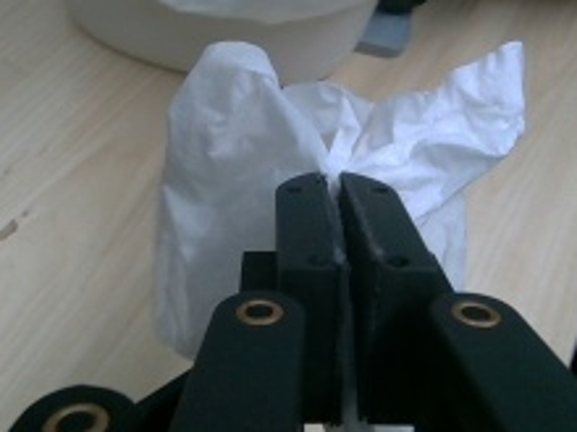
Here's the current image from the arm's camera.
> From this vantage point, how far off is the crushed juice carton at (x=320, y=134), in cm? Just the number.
crushed juice carton not found
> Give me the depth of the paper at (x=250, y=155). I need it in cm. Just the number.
13.2
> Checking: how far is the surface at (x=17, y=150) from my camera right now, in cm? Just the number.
28.3
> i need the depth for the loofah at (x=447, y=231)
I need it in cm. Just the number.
not visible
